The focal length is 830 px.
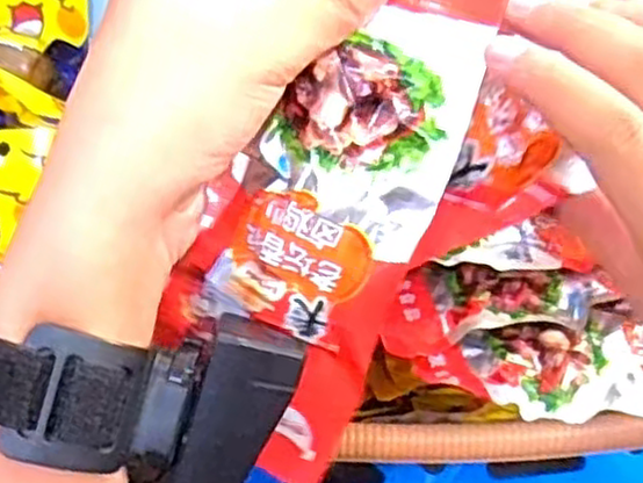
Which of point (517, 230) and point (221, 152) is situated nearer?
point (221, 152)

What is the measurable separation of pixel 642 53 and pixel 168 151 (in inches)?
4.97

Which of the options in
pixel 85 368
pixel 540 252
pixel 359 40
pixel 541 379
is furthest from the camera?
pixel 540 252

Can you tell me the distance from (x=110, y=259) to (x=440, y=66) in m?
0.112

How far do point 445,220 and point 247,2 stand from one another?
0.306 feet

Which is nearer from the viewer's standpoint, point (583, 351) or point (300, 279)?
point (300, 279)

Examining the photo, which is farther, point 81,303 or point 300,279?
point 300,279

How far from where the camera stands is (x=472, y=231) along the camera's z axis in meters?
0.270

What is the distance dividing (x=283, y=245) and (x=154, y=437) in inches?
2.75

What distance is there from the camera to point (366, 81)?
253 mm

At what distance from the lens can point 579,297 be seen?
1.054 feet

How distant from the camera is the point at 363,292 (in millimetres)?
261

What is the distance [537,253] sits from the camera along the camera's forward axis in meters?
0.324

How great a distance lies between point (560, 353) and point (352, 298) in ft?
0.292

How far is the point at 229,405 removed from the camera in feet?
0.794

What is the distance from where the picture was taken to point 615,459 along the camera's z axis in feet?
1.290

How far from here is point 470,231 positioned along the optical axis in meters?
0.270

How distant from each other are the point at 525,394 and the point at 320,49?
0.450 feet

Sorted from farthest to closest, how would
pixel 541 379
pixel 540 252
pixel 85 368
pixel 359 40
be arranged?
pixel 540 252 → pixel 541 379 → pixel 359 40 → pixel 85 368

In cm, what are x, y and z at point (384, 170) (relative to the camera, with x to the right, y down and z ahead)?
(1.9, -2.1, 25.4)

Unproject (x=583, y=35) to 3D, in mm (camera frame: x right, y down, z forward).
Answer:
(71, -55, 232)

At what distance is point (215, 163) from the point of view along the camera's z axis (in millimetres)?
229

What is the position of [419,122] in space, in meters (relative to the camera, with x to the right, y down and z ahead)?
(0.029, -0.035, 0.251)
